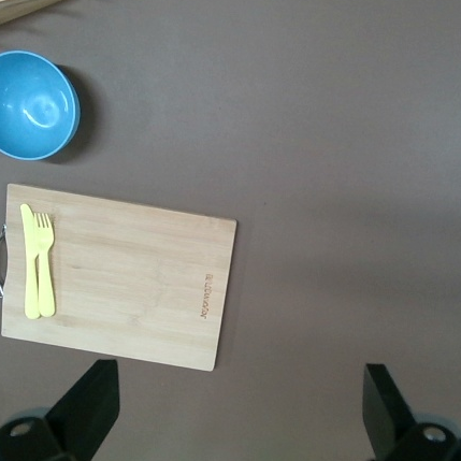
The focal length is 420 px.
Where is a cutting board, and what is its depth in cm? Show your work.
Pixel: (141, 270)
Opposite edges: (7, 260), (225, 296)
Size in the image = sqrt((225 - 7)^2 + (296 - 260)^2) = 221 px
Real size ≈ 32.6 cm
Distance = focal length * real size / size in the image = 420 * 32.6 / 221 = 62.0 cm
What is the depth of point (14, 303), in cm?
62.5
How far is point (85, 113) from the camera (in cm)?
58.1
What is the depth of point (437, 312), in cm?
63.4
